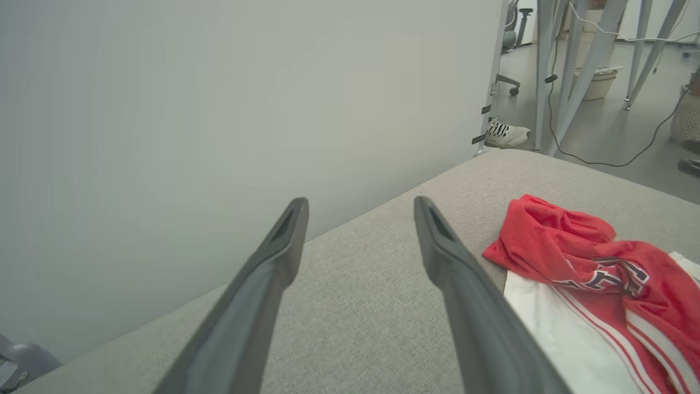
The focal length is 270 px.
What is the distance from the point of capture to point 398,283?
0.317 meters

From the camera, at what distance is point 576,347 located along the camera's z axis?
23.8 cm

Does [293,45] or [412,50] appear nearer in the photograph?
[293,45]

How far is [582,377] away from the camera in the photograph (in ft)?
0.713

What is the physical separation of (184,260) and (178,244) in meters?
0.040

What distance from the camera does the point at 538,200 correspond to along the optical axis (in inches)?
13.80

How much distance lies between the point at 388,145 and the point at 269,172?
0.949 ft

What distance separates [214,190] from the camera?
48.7 cm

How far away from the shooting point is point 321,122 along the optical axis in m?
0.533

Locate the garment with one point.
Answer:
(596, 273)

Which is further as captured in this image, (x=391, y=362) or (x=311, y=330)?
(x=311, y=330)

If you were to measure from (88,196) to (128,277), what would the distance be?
17.4 cm

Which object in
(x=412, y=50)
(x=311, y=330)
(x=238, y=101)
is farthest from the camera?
(x=412, y=50)

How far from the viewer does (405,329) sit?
26.9cm

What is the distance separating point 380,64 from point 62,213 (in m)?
0.603

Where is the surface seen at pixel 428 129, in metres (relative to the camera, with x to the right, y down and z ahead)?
(0.205, -0.154, 0.699)

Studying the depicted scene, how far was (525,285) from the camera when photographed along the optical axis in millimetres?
294

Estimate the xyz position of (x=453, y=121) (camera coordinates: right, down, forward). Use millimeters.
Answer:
(284, -185, 736)
